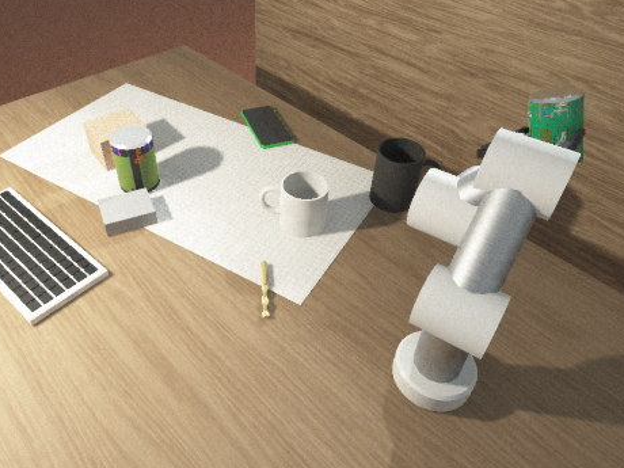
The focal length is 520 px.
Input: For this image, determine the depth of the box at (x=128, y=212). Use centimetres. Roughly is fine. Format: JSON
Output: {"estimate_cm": 85}
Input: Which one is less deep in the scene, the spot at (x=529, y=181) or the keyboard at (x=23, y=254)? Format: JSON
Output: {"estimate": "spot at (x=529, y=181)"}
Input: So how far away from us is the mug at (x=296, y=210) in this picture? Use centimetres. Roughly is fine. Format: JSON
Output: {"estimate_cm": 83}
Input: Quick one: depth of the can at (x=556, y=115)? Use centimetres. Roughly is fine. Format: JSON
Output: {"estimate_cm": 78}
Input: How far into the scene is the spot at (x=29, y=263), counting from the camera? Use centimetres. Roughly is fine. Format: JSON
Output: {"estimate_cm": 77}
